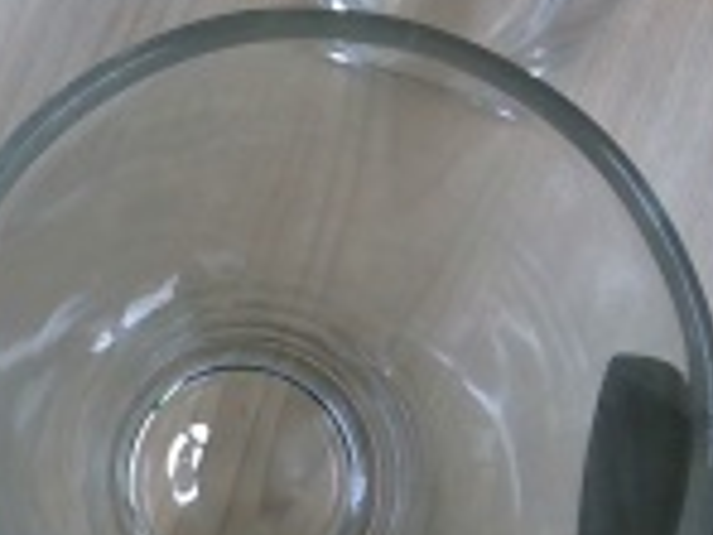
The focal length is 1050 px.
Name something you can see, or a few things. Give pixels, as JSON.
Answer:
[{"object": "clear drinking glass", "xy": [301, 248]}]

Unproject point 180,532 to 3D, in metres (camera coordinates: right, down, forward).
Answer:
(-0.030, 0.045, 0.173)

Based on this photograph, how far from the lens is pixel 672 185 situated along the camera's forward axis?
0.208m

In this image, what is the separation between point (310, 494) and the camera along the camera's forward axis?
0.579 ft

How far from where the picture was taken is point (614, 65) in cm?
21.1

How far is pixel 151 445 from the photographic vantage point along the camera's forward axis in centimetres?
17.2

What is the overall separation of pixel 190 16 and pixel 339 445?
8.6cm

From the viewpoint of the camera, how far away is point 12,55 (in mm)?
194

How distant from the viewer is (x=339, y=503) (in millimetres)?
176

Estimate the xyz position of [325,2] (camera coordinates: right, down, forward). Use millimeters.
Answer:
(-7, -49, 205)

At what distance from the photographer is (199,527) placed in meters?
0.174

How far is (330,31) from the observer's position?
0.257 feet
